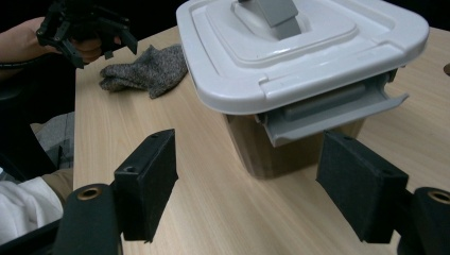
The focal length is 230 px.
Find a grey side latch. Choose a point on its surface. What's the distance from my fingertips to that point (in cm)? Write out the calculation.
Where the fingertips would meet: at (243, 141), depth ≈ 11.2 cm
Grey side latch: at (328, 108), depth ≈ 15.9 cm
Ahead = object depth - fingertip depth = 15.9 - 11.2 = 4.7 cm
Right of the fingertips ≈ 6.3 cm
Down from the fingertips ≈ -1.9 cm
Total distance = √(ahead² + right² + down²) = √(4.7² + 6.3² + (-1.9)²) = 8.1 cm
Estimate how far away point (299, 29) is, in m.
0.190
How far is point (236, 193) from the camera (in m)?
0.245
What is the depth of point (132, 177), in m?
0.066
